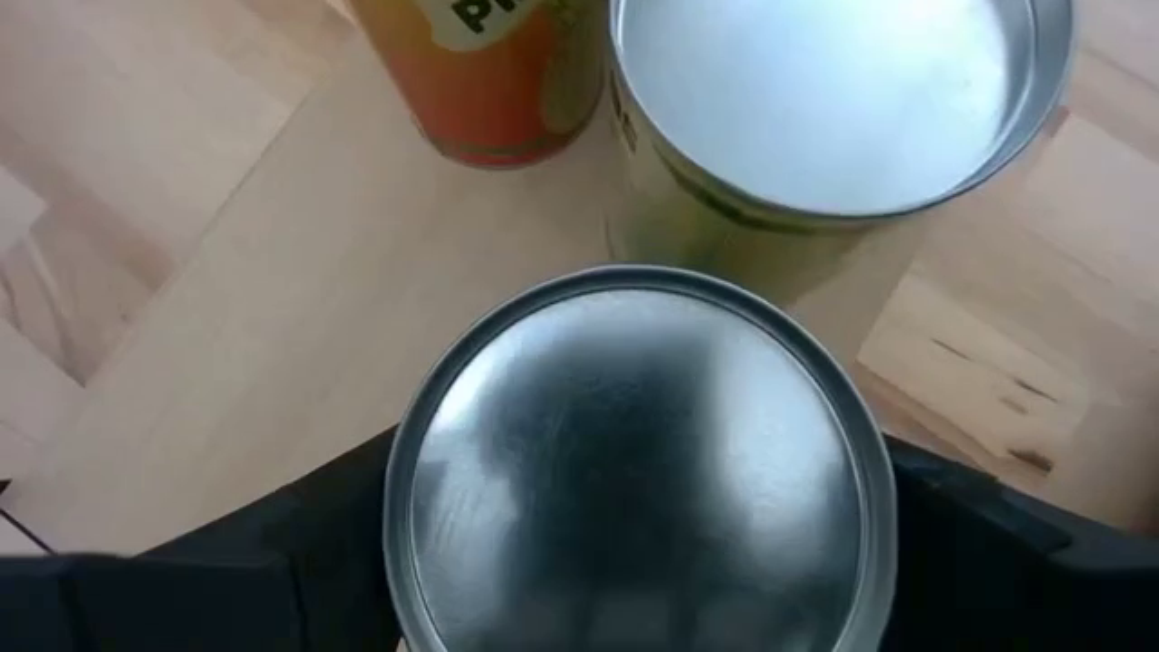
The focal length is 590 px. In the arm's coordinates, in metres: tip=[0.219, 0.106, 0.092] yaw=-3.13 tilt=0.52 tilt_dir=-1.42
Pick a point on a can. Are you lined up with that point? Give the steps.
Can: at (493, 62)
Where the gripper would land: (631, 429)
Gap right in the image ≈ -0.032 m
Gap up in the image ≈ 0.086 m
Image right, in the arm's axes = (cos(yaw), sin(yaw)) = (cos(-3.13), sin(-3.13)) = (-1.000, -0.012)
Image up, in the arm's axes = (-sin(yaw), cos(yaw)) = (0.012, -1.000)
Move = gap right × image right + gap up × image up = -0.032 × (-1.000, -0.012) + 0.086 × (0.012, -1.000) = (0.033, -0.086) m
Goal = tip + move = (0.219, 0.106) + (0.033, -0.086) = (0.252, 0.020) m
Length of the move = √(0.033² + (-0.086)²) = 0.092 m
Lined up (within 0.02 m)? 0.092 ≥ 0.02, so no
